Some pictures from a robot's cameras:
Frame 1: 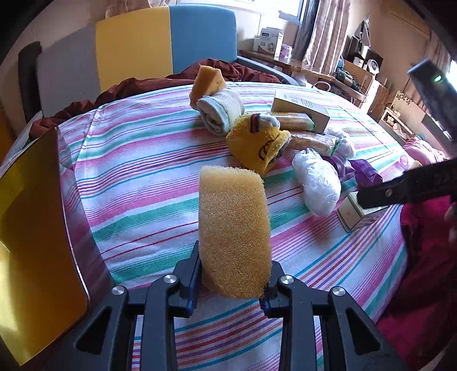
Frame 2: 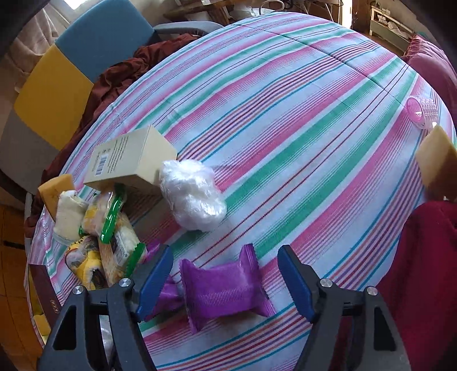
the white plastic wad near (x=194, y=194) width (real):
0.040 m.
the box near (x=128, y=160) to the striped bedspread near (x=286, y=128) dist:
0.146 m.
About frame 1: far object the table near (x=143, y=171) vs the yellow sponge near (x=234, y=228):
The table.
